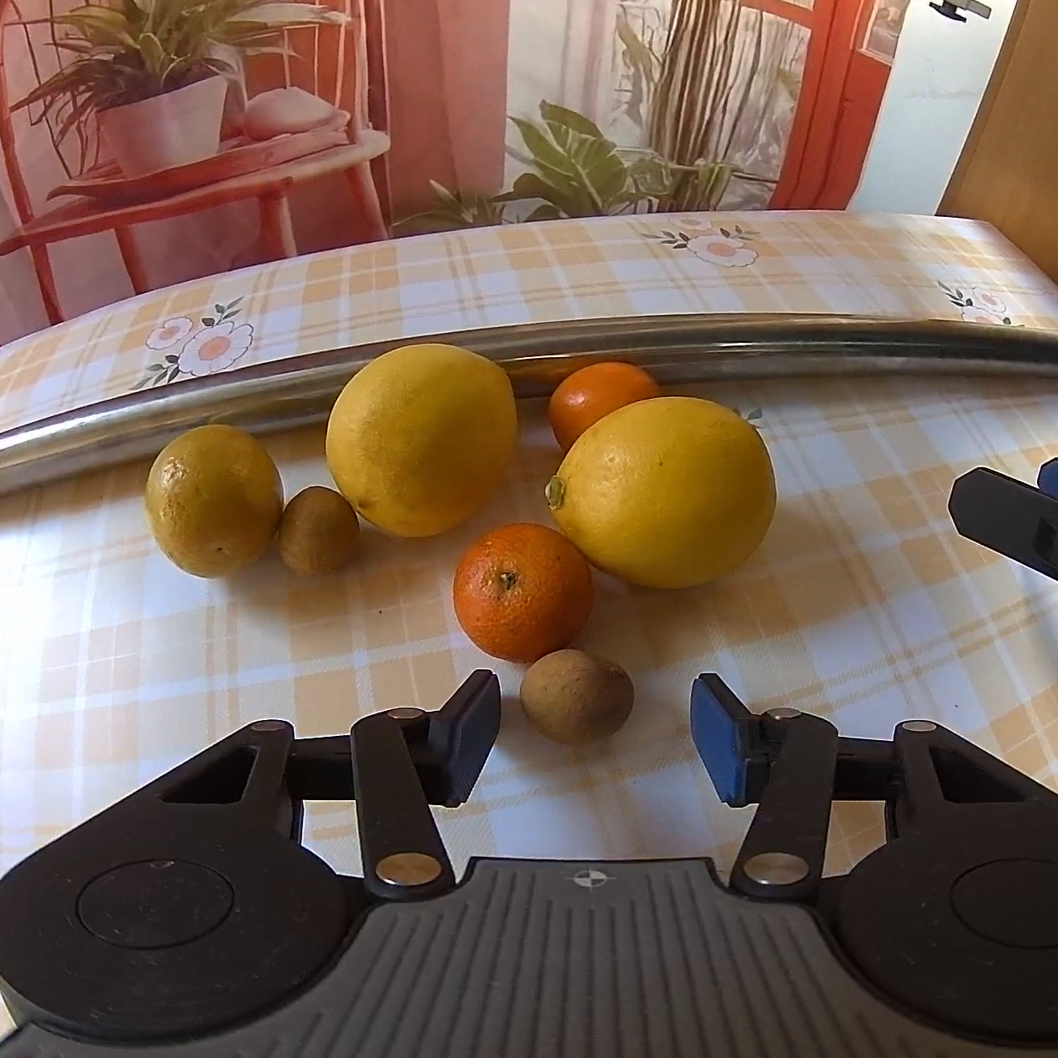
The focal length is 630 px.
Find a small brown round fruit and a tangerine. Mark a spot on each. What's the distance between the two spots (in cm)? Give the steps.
Small brown round fruit: pixel (576, 696), depth ≈ 14.9 cm
Tangerine: pixel (522, 591), depth ≈ 15.6 cm
Difference in the image plane ≈ 2.9 cm
Depth difference = 15.6 − 14.9 = 0.7 cm
Distance = √(difference in the image plane² + depth difference²) = √(2.9² + 0.7²) = 3.0 cm
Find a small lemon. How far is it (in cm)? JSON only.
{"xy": [214, 501], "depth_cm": 15.5}
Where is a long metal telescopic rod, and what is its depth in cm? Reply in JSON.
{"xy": [687, 341], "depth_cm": 22.5}
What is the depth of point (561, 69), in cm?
45.1
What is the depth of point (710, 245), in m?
0.320
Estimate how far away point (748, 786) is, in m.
0.099
